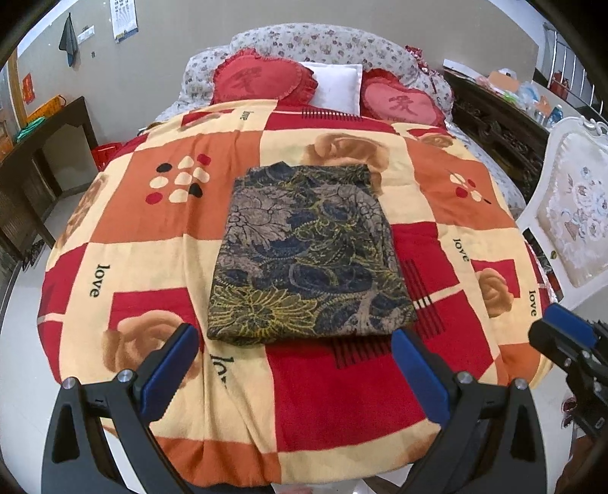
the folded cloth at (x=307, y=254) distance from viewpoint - 26.4 cm
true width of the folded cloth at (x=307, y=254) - 21.3 cm
